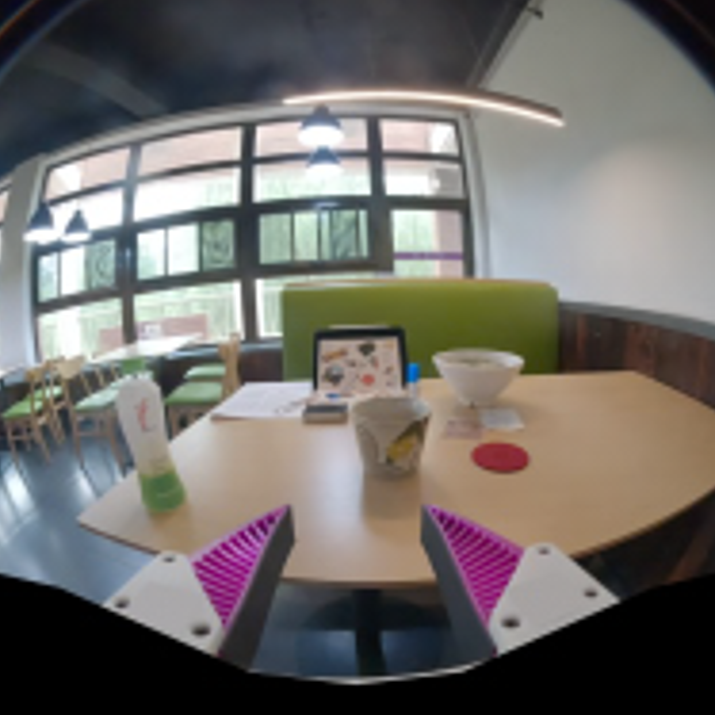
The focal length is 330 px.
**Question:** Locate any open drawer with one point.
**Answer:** This photo doesn't show any open drawer.

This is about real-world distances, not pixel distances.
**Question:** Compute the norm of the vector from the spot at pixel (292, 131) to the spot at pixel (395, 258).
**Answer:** It's about 1.776 m.

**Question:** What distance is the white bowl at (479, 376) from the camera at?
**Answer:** Approximately 0.604 m.

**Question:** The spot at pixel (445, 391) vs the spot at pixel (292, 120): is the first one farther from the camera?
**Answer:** no

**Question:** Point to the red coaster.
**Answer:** (502, 456)

